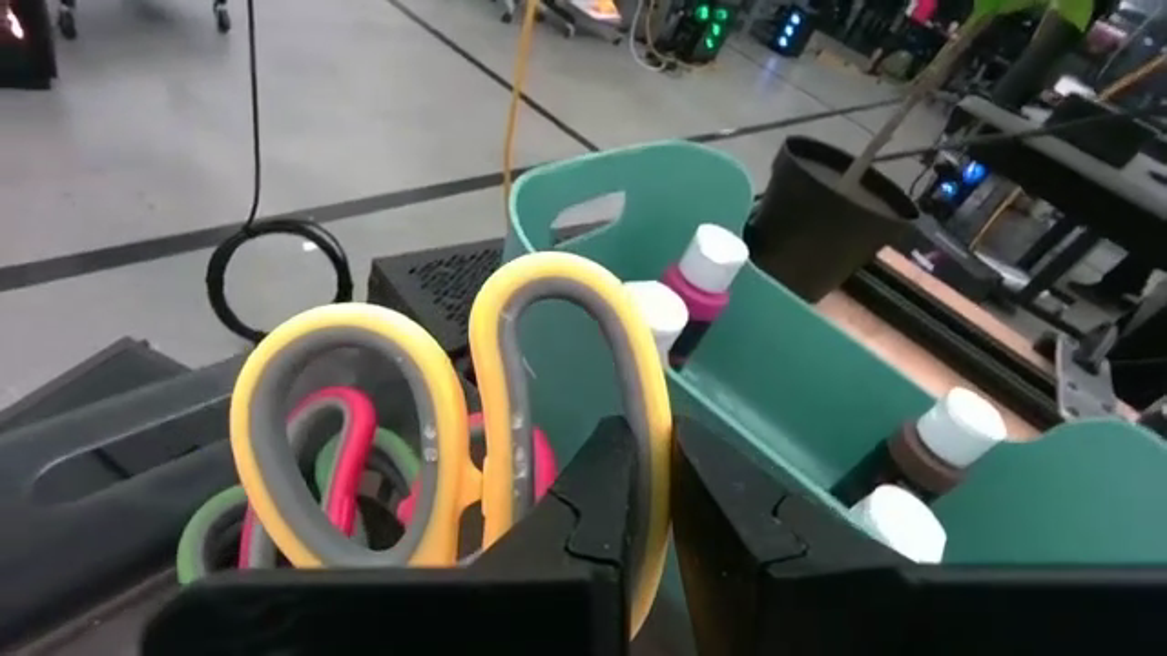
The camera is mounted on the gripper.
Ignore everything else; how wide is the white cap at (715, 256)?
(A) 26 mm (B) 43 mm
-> (A)
